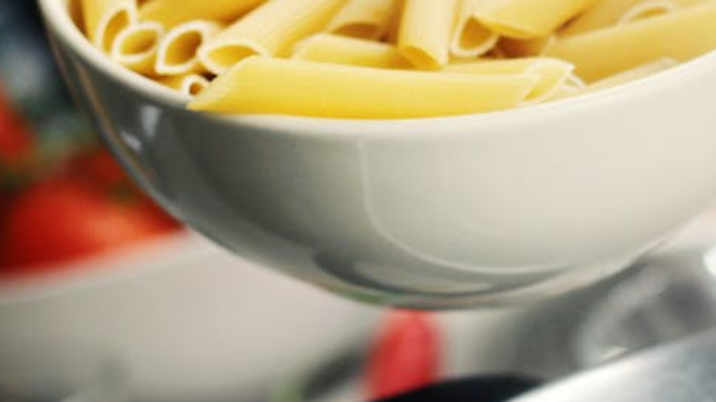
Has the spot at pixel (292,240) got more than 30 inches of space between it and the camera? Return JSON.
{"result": false}
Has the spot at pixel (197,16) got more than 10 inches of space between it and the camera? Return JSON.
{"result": true}
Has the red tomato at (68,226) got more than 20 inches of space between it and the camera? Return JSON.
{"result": true}
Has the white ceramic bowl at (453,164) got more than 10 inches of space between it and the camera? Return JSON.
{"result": true}
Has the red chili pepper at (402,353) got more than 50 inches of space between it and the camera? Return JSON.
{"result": false}
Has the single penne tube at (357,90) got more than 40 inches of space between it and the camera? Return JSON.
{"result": false}
